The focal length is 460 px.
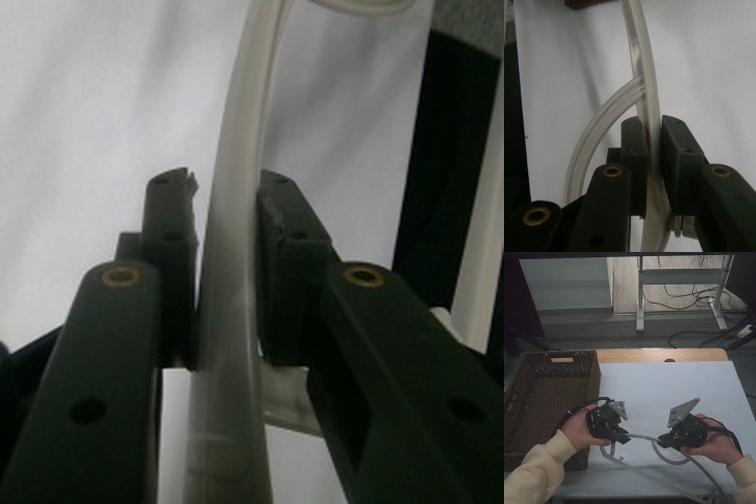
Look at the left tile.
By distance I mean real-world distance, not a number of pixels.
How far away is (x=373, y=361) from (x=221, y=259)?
0.036 m

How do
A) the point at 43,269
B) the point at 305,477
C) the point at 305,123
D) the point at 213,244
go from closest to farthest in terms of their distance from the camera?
the point at 213,244 → the point at 43,269 → the point at 305,477 → the point at 305,123

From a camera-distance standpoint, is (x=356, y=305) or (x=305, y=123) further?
(x=305, y=123)

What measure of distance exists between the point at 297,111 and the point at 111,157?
0.099 meters

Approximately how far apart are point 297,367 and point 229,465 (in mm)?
26

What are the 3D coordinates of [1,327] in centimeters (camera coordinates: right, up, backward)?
(-10.9, -3.3, -18.7)

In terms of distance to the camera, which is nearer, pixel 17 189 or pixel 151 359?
pixel 151 359

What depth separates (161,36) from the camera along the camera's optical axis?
228 mm

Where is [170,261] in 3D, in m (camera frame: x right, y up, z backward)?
(-0.016, -0.002, -0.086)

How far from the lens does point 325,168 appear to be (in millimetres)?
244

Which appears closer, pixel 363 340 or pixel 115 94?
pixel 363 340

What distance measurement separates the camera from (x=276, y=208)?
3.74 inches

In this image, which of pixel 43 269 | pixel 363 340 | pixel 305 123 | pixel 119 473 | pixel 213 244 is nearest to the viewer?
pixel 119 473

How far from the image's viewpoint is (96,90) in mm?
215

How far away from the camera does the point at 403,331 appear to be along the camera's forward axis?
70mm

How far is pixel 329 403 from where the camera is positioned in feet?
0.265

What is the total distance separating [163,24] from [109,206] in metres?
0.099

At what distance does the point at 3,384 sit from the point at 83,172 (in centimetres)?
16.6

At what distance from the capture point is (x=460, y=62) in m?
0.334

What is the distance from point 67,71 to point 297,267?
18.3 cm

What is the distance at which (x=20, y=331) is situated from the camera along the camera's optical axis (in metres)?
0.189

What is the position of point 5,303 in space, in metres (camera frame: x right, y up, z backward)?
(-0.108, -0.023, -0.189)

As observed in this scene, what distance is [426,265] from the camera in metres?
0.294
